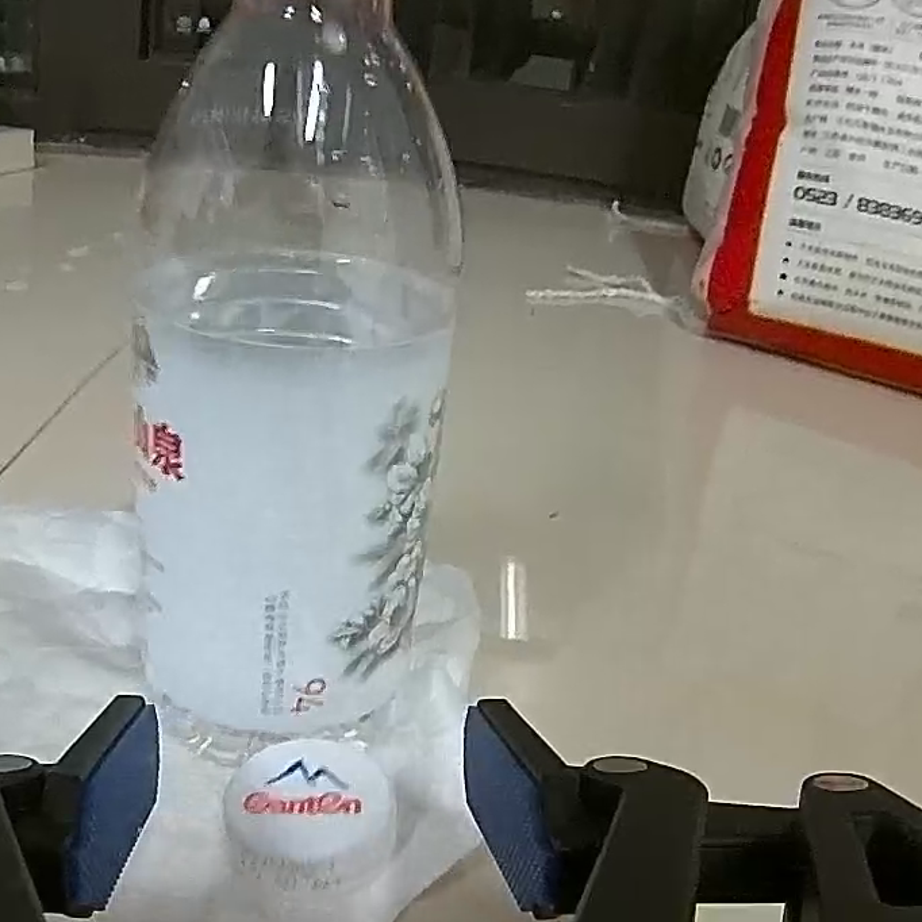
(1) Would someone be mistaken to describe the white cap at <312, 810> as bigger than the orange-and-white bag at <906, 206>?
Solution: yes
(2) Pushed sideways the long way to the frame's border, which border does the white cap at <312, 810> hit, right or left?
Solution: right
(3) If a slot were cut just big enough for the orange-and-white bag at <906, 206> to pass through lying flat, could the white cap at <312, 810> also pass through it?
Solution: yes
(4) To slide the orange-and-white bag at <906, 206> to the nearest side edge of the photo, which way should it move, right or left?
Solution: right
